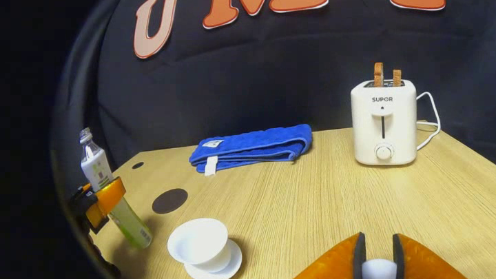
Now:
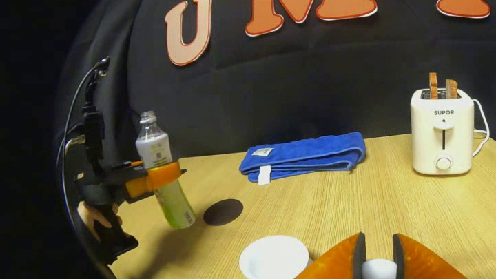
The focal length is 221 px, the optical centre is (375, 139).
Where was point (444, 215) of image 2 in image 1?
[380, 206]
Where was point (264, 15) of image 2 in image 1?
[221, 8]
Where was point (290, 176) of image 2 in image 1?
[235, 167]
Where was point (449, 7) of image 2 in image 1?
[402, 0]
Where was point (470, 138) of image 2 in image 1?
[412, 127]
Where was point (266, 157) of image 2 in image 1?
[214, 148]
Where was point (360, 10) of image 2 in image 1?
[312, 2]
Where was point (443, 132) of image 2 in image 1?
[382, 120]
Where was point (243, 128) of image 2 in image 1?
[197, 120]
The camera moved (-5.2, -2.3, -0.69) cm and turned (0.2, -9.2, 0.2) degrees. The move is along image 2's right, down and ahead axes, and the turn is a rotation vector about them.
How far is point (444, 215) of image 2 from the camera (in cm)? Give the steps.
Match in image 1: (380, 206)
Lens distortion: too large to triangulate
Depth by eye ≈ 32.5 cm
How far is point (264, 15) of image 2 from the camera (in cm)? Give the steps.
Match in image 1: (221, 8)
Lens distortion: too large to triangulate
Depth by eye ≈ 48.7 cm
